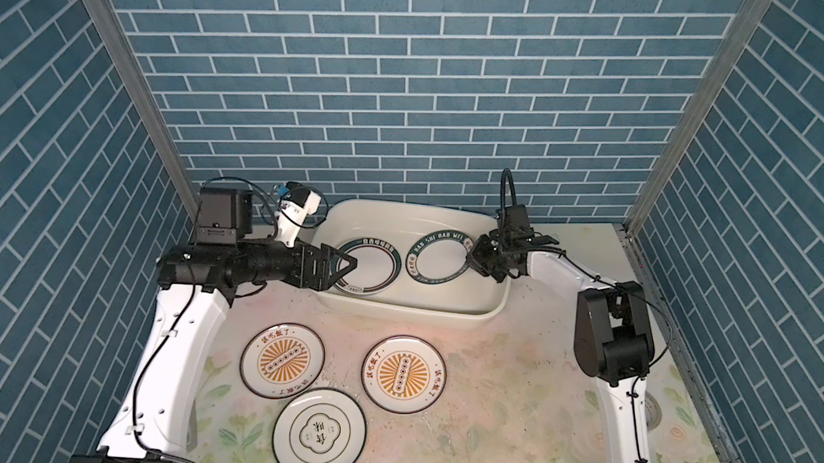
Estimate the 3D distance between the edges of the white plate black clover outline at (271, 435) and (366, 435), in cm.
18.3
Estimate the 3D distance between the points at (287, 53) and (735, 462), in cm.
121.4
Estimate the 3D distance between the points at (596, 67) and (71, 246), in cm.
105.3
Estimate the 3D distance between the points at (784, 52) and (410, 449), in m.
0.974
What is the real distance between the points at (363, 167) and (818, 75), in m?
0.867
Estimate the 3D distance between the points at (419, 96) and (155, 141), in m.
0.611
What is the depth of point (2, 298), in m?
0.631
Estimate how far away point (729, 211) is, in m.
0.917
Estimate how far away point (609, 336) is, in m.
0.630
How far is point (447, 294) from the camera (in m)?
1.083
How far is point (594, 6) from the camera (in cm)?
84.1
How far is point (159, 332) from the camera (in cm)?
46.4
